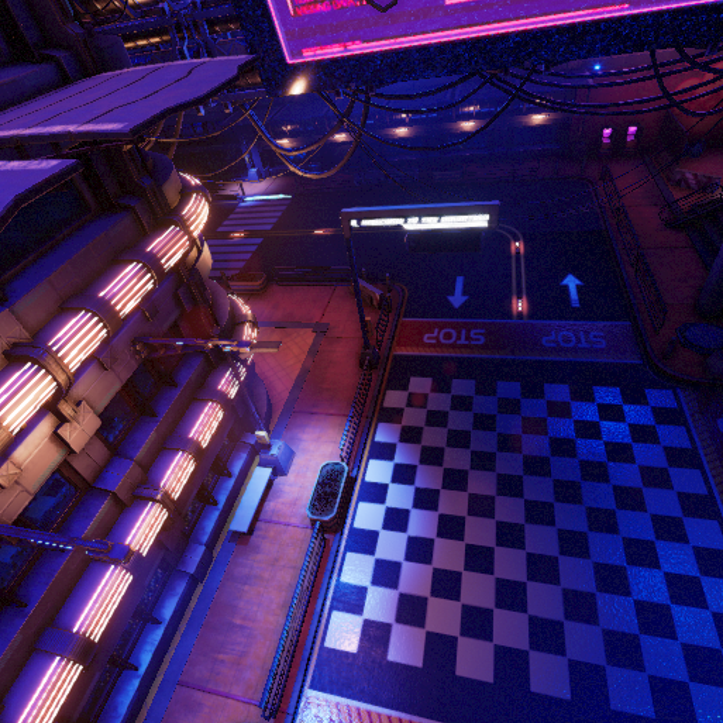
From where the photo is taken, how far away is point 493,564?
1351cm

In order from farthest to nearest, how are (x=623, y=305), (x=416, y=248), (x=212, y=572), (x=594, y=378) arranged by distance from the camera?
(x=623, y=305)
(x=594, y=378)
(x=416, y=248)
(x=212, y=572)

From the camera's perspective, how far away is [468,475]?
15.9m

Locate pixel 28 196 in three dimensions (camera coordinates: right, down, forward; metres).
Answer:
(-3.08, -1.52, 4.19)

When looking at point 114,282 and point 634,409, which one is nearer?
point 114,282

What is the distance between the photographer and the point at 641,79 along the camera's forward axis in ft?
45.6

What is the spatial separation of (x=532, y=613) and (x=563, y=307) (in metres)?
14.4

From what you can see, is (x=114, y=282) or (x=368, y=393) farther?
(x=368, y=393)

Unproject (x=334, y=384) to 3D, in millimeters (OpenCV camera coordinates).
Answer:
(-1207, 1051, 20053)

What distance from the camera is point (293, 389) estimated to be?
20.1 meters

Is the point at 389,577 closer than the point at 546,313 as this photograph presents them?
Yes

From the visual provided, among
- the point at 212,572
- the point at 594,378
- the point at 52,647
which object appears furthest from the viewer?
the point at 594,378

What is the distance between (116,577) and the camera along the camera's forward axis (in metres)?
9.78

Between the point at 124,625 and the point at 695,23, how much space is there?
20613mm

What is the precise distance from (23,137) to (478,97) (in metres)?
30.0

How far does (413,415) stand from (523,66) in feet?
40.1

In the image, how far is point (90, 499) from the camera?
10430mm

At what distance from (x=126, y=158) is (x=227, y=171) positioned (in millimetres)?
34260

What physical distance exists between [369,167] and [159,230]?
99.5 feet

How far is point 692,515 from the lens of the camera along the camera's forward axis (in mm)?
13808

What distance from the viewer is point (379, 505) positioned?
1552 centimetres

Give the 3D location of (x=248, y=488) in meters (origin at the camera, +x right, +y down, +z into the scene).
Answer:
(-3.98, 4.50, 15.68)

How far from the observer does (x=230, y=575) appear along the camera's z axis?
1418 cm
